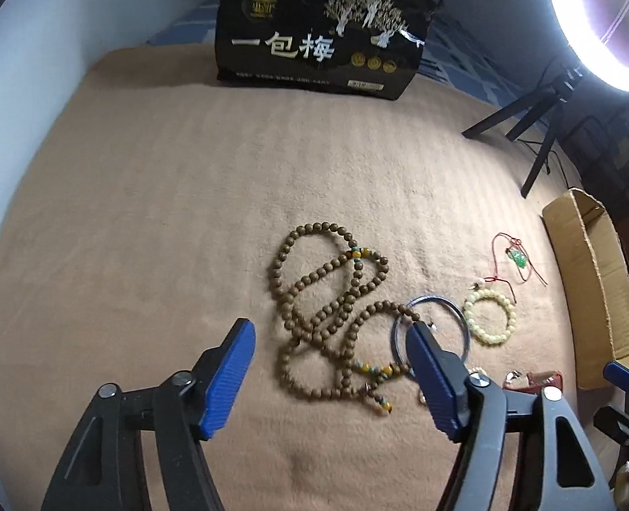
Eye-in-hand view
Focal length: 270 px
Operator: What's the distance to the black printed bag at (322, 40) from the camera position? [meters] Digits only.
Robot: 0.23
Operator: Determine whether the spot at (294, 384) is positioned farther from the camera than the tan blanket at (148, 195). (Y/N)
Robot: N.
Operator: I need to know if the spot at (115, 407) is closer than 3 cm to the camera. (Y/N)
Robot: N.
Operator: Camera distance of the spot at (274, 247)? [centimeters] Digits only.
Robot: 20
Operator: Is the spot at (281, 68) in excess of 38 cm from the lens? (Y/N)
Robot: N.
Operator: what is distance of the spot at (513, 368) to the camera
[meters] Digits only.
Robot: 0.19
